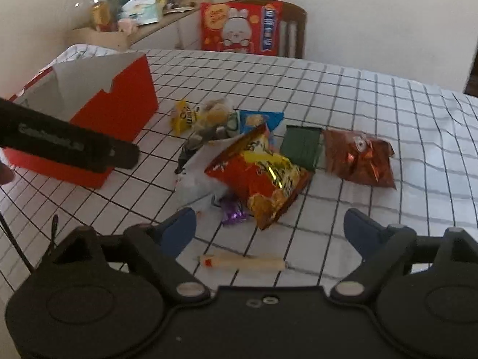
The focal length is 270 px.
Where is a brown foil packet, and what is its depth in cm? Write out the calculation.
Position in the image: (360, 159)
Endpoints: (324, 155), (390, 161)
Size in the image = √((390 - 324)² + (161 - 155)²) = 66 px
Actual size ≈ 7.9 cm
Depth = focal length · actual size / size in the image = 270 · 7.9 / 66 = 32.3 cm
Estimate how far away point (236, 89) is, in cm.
49.6
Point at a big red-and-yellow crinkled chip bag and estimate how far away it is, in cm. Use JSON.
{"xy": [262, 177], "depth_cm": 25.4}
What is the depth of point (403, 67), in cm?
109.8
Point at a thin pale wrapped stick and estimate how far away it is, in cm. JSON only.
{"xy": [244, 262], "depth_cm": 23.9}
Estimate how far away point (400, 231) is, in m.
0.084
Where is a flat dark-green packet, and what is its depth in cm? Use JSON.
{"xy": [302, 144], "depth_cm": 36.3}
